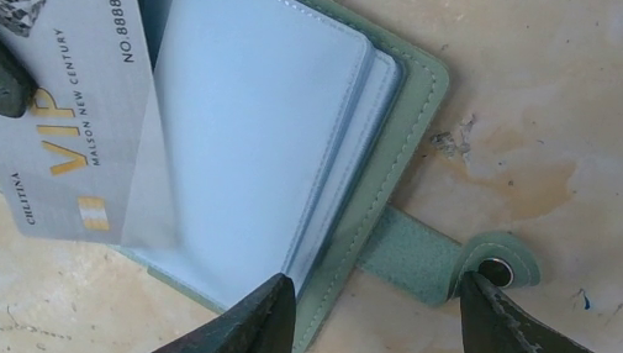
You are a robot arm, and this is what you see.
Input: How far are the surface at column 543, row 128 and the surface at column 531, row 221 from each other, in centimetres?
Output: 2.5 cm
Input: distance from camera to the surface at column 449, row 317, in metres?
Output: 0.151 m
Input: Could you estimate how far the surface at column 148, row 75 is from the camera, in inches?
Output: 5.9 in
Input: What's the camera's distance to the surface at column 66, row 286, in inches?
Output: 7.9 in
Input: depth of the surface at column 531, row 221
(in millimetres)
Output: 135 mm
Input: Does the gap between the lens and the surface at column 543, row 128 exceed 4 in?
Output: Yes
